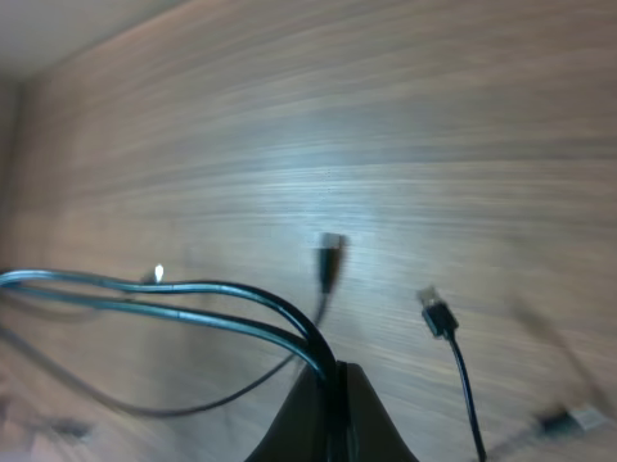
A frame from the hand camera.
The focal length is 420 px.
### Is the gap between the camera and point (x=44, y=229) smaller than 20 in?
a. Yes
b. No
b.

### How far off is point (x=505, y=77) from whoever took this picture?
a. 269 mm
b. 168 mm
a.

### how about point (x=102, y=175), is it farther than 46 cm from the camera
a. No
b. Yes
b.

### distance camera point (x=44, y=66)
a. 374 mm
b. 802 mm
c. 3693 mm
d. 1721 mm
b.

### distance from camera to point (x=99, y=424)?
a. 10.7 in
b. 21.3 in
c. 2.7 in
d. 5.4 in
b.

